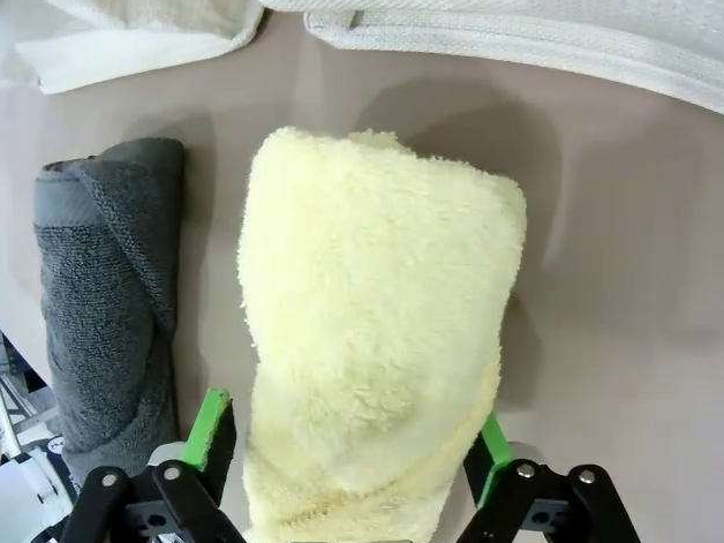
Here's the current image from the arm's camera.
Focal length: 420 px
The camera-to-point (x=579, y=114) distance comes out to 120 millimeters.
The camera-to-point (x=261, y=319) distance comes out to 107 millimeters.
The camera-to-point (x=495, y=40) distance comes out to 121 millimeters.
